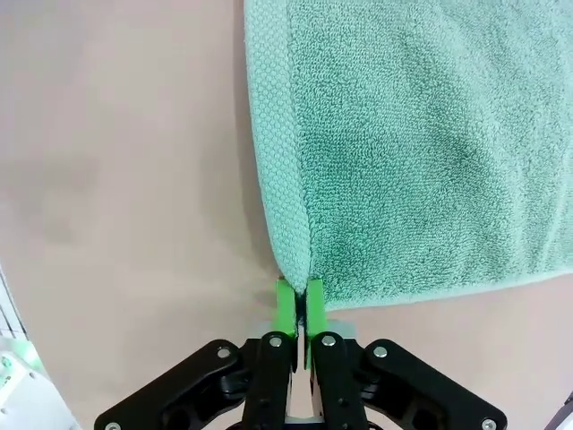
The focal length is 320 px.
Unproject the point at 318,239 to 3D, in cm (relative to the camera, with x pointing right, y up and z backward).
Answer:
(1.3, -0.8, -14.3)

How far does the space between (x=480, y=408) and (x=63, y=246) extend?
18.7cm

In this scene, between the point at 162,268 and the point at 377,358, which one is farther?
the point at 162,268

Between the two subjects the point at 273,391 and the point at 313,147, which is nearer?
the point at 273,391

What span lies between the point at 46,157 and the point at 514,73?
0.24 meters

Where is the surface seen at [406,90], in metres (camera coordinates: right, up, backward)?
(0.051, 0.057, -0.126)

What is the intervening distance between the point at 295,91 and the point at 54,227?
133 mm

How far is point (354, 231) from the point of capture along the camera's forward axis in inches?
5.79

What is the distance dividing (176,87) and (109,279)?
10.0cm

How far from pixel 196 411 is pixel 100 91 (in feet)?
0.43

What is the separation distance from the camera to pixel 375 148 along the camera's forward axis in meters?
0.14

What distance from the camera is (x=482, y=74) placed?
125 mm

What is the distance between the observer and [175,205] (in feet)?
0.45

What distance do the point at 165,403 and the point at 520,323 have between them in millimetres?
242

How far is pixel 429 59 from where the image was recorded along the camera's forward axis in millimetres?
120

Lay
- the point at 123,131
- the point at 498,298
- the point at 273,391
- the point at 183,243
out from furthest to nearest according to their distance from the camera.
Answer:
1. the point at 498,298
2. the point at 183,243
3. the point at 123,131
4. the point at 273,391

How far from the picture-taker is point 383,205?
5.71 inches

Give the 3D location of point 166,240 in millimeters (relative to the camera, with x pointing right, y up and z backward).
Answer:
(-56, -8, -142)

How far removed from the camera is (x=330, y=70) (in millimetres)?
121

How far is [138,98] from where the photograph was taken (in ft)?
0.39

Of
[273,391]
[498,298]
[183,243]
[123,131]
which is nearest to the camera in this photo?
[273,391]

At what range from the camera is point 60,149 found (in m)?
0.12
